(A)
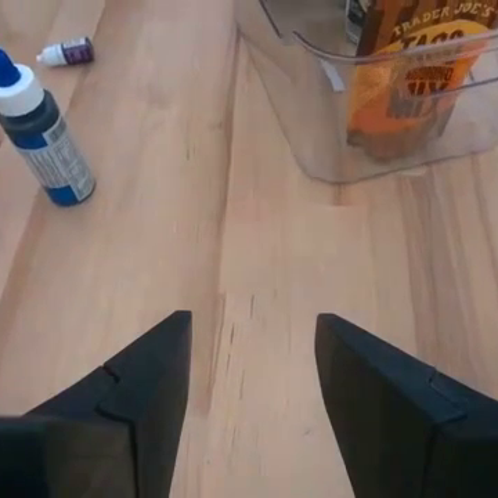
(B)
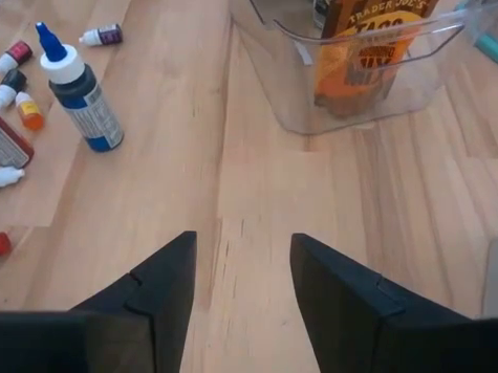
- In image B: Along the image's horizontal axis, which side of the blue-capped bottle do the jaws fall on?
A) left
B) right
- B)
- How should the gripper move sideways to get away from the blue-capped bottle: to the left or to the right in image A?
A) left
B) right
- B)
